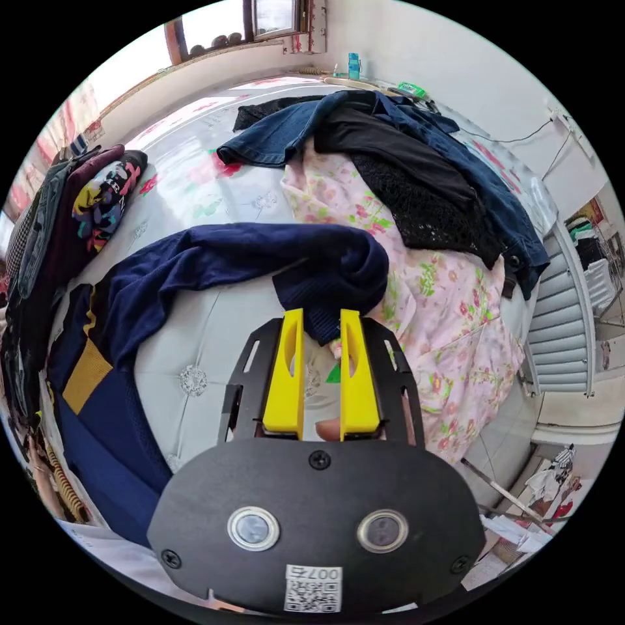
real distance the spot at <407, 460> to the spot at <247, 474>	1.9 inches
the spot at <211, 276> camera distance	8.8 inches
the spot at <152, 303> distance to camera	8.3 inches
